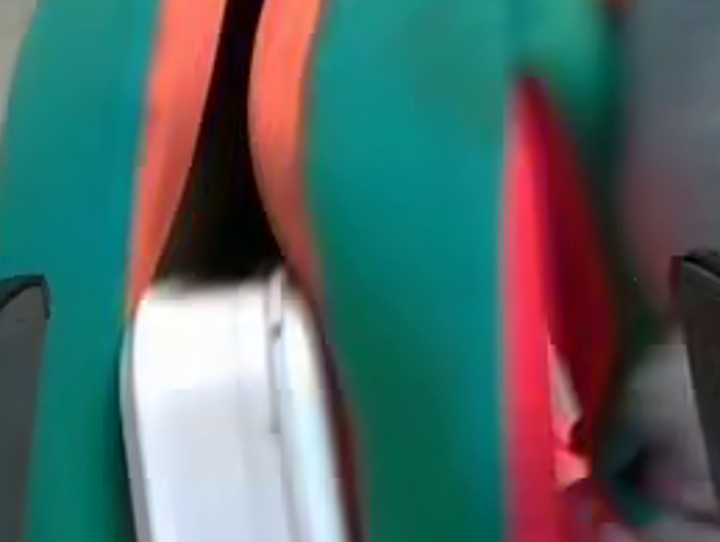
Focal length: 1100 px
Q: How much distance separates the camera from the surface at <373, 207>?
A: Estimated at 15.5 cm.
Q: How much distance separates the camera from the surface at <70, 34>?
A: Estimated at 17.4 cm.
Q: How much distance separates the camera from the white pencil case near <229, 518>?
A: Estimated at 15.9 cm.
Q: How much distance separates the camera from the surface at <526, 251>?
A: Estimated at 15.5 cm.
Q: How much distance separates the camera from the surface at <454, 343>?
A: Estimated at 15.5 cm.
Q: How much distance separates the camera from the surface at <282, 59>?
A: Estimated at 16.0 cm.
